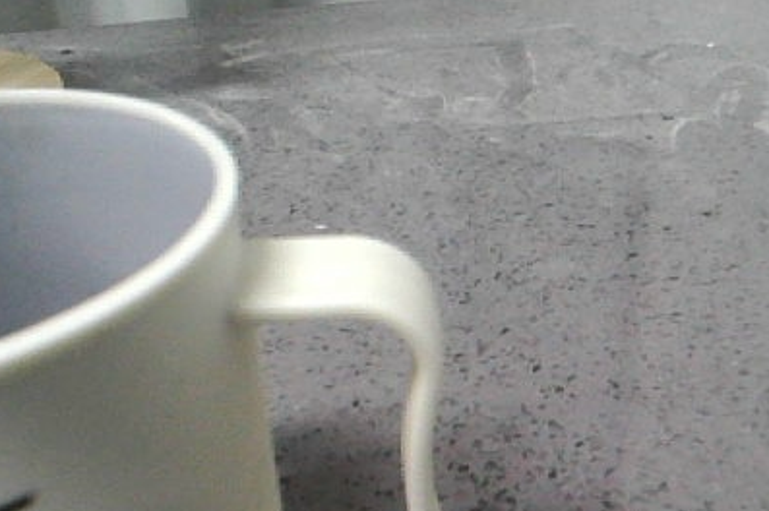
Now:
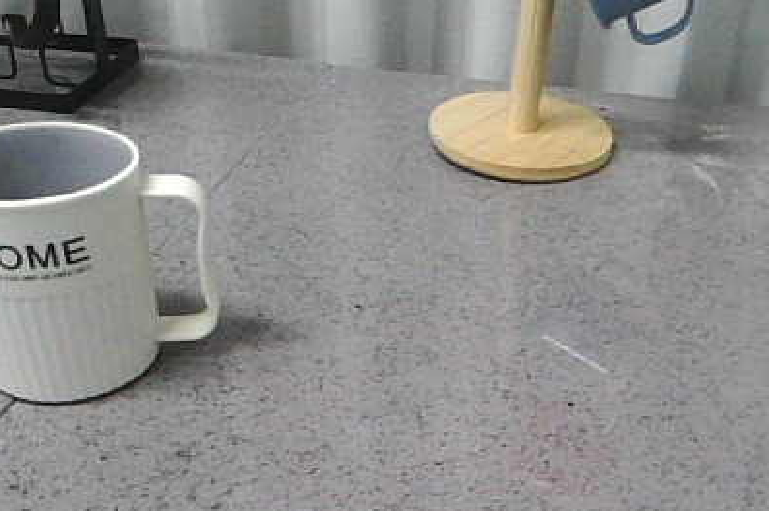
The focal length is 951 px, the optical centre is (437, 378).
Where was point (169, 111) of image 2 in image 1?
out of view
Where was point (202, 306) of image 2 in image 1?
out of view
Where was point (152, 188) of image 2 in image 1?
out of view
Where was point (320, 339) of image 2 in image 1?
out of view
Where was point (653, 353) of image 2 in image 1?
hidden
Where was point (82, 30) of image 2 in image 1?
out of view
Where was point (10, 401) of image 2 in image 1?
out of view
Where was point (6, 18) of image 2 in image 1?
out of view
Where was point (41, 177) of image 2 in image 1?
out of view
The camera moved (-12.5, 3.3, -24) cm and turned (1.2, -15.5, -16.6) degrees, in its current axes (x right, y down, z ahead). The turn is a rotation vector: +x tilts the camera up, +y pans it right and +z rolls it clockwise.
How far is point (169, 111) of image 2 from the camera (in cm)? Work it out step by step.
In image 1: out of view, so can't triangulate
Estimated depth ≈ 69.1 cm
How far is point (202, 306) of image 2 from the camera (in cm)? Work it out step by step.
In image 1: out of view, so can't triangulate
Estimated depth ≈ 48.0 cm
